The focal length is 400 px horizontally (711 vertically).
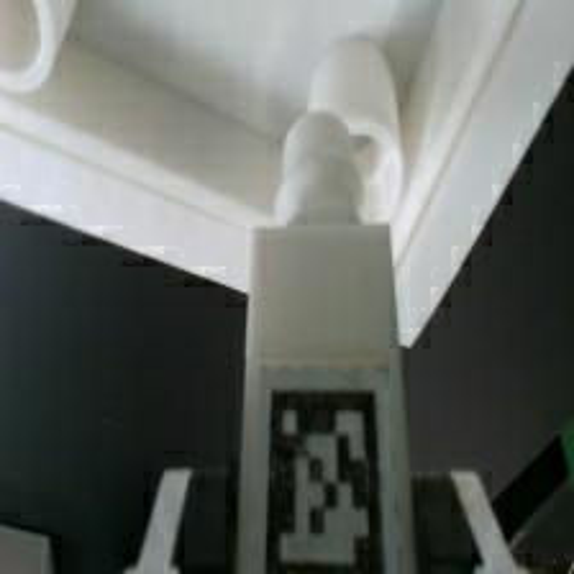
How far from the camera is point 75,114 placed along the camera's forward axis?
139mm

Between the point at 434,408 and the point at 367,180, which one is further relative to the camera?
the point at 434,408

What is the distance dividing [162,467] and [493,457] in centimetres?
23.9

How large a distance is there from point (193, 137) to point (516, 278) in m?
0.160

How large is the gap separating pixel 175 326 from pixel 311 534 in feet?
0.574

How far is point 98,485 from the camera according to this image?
323 millimetres

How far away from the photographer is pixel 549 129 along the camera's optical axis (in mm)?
163

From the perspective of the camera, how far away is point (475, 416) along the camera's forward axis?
0.853 ft

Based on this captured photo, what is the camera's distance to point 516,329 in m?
0.220

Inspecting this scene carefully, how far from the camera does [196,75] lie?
0.503 feet

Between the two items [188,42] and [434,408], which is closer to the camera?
[188,42]

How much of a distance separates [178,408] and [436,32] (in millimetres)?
202

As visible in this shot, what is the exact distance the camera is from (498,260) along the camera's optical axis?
0.646 feet

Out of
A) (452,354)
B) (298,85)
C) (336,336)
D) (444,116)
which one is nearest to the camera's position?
(336,336)

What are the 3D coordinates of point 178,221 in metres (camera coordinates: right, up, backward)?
(-0.042, 0.013, -0.151)

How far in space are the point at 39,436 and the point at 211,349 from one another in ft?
0.487

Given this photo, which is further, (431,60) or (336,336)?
(431,60)

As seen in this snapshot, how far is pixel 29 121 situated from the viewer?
13.7 cm

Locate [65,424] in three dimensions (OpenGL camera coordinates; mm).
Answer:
(-156, -55, -281)

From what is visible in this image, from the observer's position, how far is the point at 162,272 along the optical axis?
20.8 cm

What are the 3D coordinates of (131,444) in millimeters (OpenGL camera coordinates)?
(-114, -65, -291)

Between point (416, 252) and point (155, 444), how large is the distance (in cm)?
21.1

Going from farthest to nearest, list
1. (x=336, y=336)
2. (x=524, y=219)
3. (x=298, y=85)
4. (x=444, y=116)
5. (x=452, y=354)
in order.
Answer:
1. (x=452, y=354)
2. (x=524, y=219)
3. (x=298, y=85)
4. (x=444, y=116)
5. (x=336, y=336)
